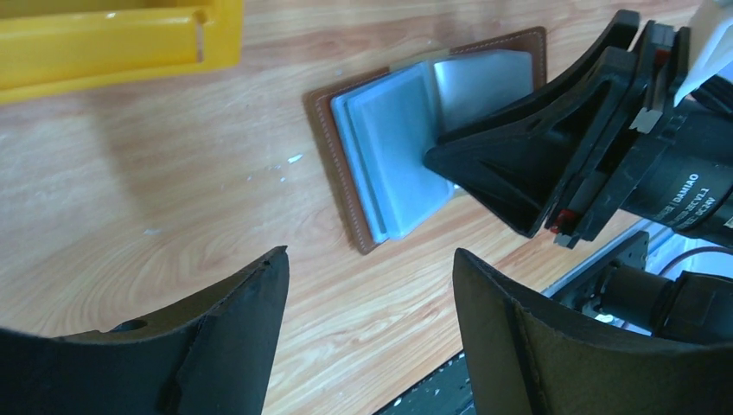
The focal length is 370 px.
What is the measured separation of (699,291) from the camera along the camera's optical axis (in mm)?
357

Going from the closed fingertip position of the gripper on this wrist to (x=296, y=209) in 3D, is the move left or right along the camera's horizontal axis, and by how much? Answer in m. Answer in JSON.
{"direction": "left", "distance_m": 0.042}

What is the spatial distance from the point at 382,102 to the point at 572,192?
0.366 feet

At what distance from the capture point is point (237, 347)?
92mm

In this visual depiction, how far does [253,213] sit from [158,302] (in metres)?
0.06

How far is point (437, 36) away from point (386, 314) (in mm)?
194

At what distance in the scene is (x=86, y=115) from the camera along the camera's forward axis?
153 millimetres

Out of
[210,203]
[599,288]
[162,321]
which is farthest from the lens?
[599,288]

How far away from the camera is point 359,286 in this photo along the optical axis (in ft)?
0.83

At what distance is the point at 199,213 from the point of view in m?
0.19

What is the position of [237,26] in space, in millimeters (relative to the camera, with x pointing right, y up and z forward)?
(-50, 68, 136)

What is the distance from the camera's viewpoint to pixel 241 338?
9.5cm

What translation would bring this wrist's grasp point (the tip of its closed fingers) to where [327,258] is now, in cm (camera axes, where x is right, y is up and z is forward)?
(-2.7, -1.2, 8.5)

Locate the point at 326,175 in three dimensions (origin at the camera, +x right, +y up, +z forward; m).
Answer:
(-0.028, 0.021, 0.220)

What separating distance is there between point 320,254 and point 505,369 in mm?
155

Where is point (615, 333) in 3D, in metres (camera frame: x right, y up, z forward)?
(0.048, -0.024, 0.074)

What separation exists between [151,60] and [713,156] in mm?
223

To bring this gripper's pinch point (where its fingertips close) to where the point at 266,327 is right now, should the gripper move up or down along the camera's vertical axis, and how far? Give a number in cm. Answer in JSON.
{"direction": "down", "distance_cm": 1.9}

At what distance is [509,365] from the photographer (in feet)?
0.29

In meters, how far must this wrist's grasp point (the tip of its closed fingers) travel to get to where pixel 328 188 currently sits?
0.08

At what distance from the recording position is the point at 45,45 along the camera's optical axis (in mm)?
111

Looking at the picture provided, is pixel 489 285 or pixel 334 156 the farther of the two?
pixel 334 156

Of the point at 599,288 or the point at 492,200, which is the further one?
the point at 599,288

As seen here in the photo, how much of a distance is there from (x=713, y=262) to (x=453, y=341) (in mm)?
538

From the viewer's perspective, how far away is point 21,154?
145mm

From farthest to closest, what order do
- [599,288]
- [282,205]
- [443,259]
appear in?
[599,288] → [443,259] → [282,205]
